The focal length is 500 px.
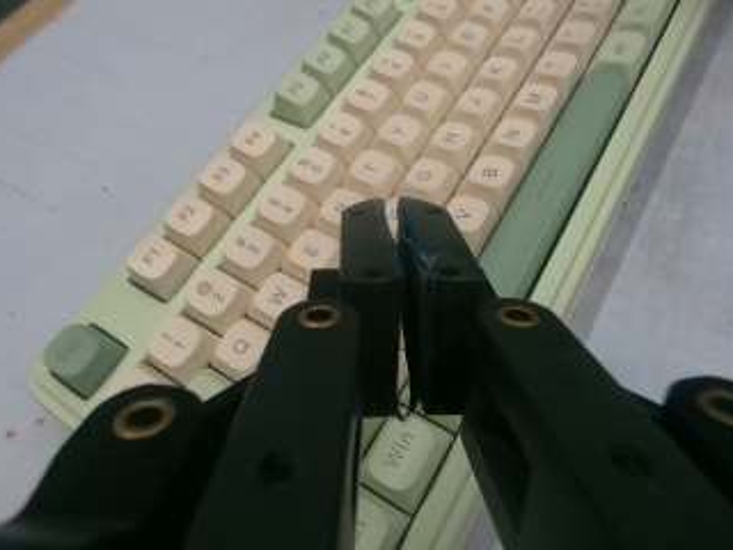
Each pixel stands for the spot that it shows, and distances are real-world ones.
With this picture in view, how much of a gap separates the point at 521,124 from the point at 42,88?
295 mm

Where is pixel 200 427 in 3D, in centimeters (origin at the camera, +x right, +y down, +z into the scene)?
(-2.1, 1.9, 6.2)

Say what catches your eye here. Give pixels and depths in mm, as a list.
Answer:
- green space bar [553, 156]: 166 mm

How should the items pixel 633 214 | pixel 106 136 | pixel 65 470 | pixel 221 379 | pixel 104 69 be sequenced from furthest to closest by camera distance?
pixel 104 69 > pixel 106 136 > pixel 633 214 > pixel 221 379 > pixel 65 470

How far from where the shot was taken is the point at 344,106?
0.626 ft

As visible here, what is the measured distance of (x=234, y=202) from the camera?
0.580ft

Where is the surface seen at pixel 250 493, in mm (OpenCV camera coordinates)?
(-11, 22, 49)

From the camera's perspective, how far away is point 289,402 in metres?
0.061

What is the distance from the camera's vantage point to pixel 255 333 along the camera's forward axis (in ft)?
0.493

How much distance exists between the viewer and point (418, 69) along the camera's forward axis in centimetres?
19.7

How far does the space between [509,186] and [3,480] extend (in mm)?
205

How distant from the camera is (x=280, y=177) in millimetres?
184

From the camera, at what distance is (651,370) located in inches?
5.98

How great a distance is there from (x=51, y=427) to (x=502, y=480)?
17.9cm

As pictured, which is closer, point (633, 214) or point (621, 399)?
point (621, 399)

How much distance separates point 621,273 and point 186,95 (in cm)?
23.5

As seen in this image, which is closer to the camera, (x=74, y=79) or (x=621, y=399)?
(x=621, y=399)

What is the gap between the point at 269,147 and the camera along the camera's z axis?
18.3 centimetres
